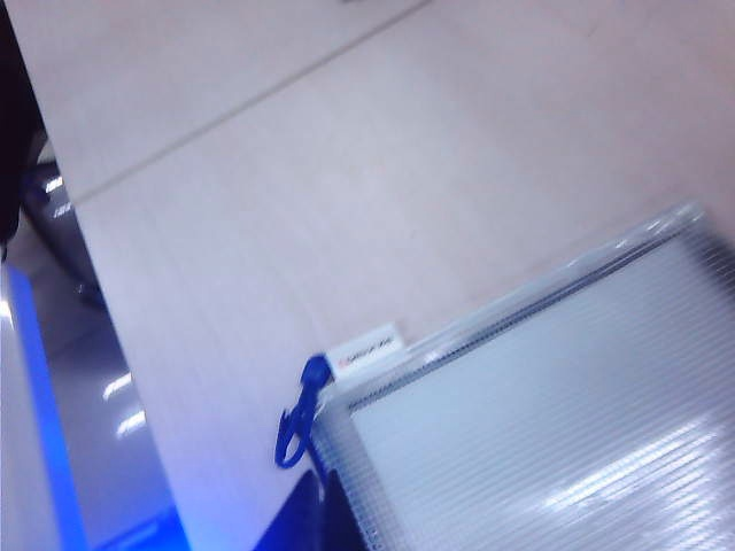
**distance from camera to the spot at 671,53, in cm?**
33.0 cm

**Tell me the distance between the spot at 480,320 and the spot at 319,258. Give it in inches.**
4.1 in

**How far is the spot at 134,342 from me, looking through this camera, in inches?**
12.8 in

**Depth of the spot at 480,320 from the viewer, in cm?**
28.3 cm

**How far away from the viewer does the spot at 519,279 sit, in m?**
0.288 m

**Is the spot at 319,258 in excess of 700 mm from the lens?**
no

